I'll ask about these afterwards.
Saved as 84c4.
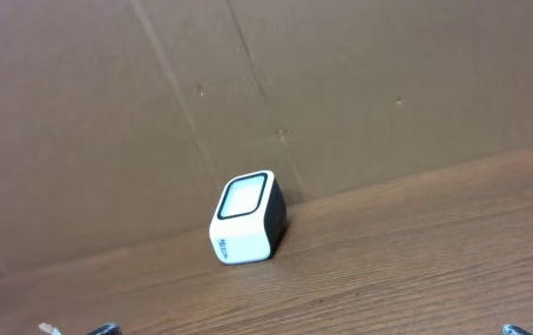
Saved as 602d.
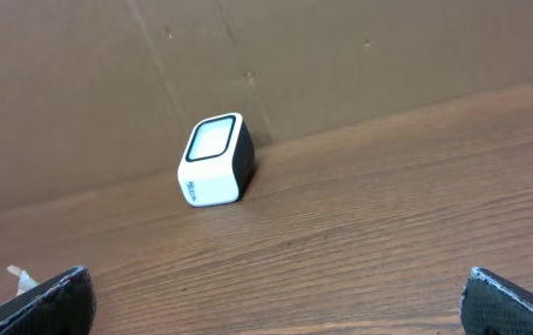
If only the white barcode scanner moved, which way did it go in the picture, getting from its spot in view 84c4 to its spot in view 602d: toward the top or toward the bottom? toward the top
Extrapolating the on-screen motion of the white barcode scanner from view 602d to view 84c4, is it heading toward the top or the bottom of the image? the bottom
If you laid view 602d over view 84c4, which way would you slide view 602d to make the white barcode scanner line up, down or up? down
